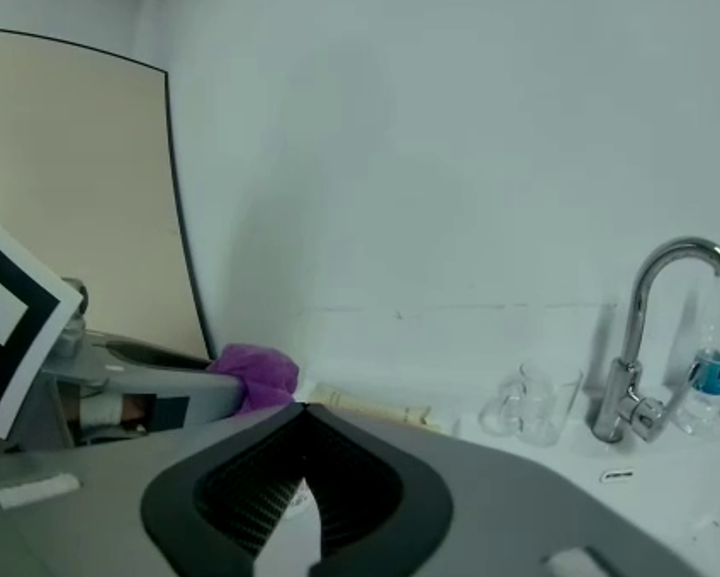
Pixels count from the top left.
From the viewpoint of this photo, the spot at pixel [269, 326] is 0.530 metres away.
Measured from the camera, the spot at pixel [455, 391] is 0.403 metres away.
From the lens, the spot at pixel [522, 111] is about 0.312 metres away.
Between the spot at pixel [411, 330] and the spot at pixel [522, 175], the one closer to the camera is the spot at pixel [522, 175].
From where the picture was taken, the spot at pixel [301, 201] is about 0.458 metres away.
